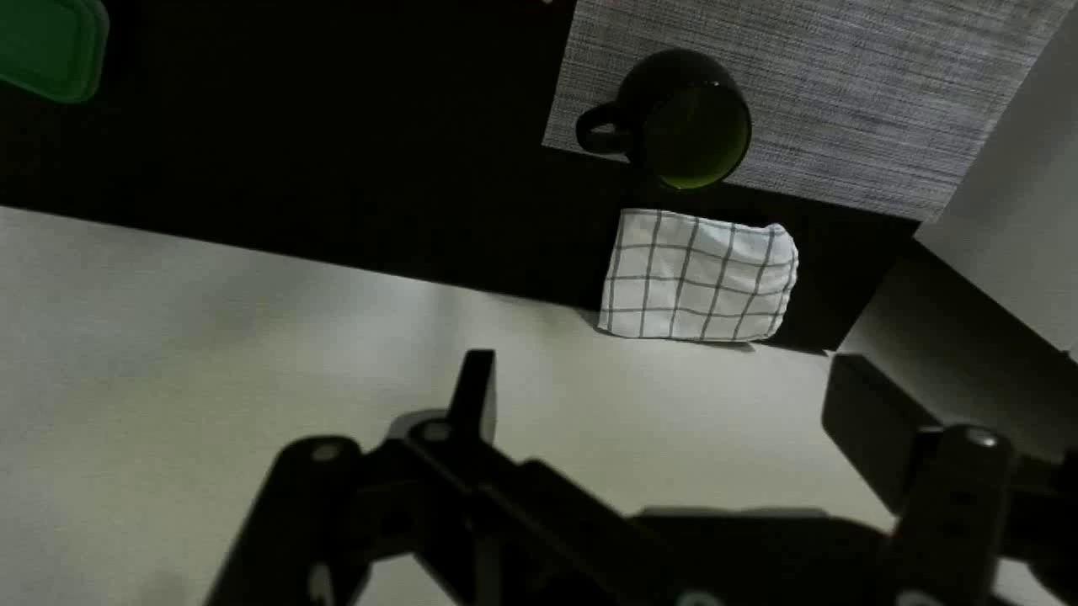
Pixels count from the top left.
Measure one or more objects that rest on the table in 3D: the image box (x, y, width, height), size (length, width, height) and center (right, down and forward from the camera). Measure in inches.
1. white checkered cloth: [597, 209, 201, 133], [8.1, 5.6, 1.5], [6.8, -0.9, 26.0] in

